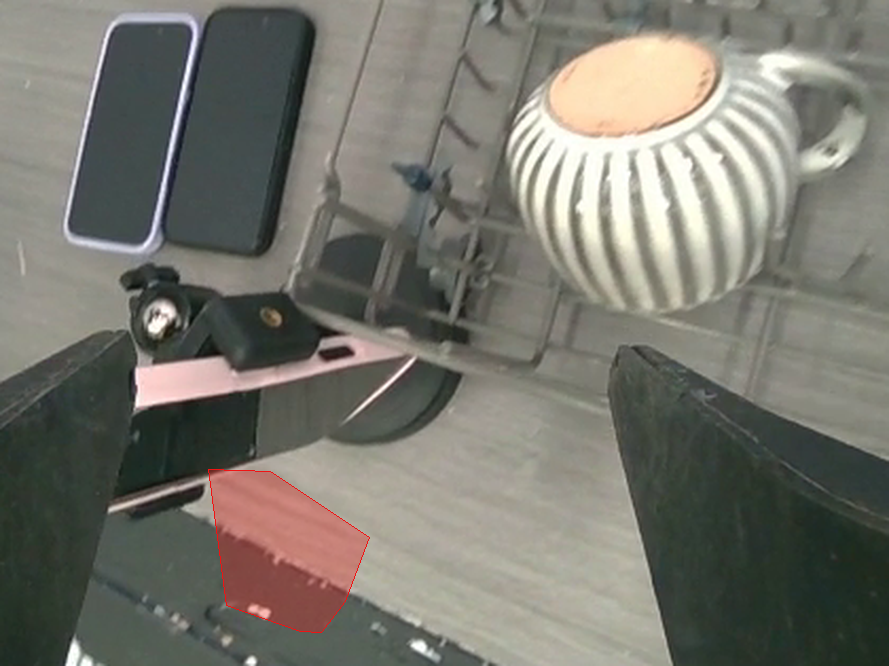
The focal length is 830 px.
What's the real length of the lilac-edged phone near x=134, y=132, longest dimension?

15.0 cm

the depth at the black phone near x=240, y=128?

48.4 cm

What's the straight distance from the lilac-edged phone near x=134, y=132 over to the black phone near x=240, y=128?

7.7 cm

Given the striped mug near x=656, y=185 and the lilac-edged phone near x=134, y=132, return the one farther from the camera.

the lilac-edged phone

